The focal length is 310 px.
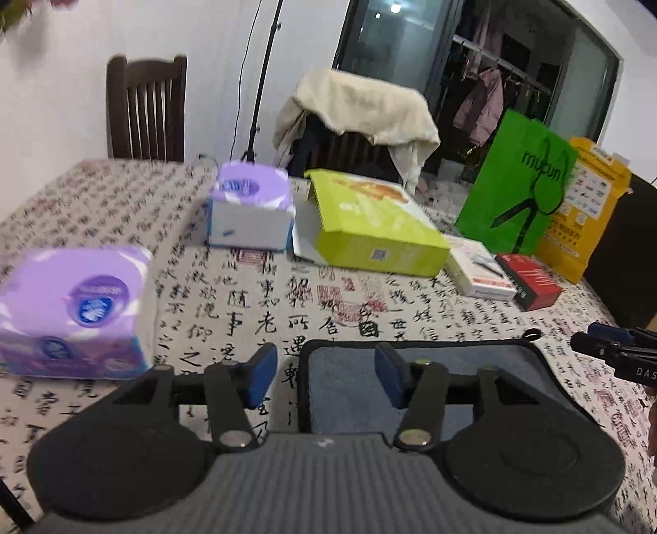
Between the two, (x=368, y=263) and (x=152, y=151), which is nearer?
(x=368, y=263)

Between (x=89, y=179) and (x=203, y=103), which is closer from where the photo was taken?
(x=89, y=179)

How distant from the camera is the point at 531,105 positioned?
2.34 m

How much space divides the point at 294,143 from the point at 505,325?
1.12 meters

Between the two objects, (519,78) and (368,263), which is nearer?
(368,263)

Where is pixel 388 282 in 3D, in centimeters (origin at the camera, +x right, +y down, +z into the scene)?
(7.7, 1.2, 37.9)

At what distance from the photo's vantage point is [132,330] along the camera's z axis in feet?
0.53

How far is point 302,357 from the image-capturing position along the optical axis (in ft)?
0.83

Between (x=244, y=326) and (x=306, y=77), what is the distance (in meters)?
1.16

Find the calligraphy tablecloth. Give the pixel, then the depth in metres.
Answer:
(255, 296), 0.307 metres

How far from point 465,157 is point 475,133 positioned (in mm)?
962

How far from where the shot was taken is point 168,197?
427mm

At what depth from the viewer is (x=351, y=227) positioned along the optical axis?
358 millimetres

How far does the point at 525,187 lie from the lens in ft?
1.53

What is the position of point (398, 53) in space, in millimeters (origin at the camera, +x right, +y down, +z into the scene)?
(466, -1423, 1569)

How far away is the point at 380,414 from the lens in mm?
217

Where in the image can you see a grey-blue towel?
(464, 369)

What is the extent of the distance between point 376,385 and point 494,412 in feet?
0.61

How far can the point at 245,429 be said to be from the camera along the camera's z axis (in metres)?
0.06
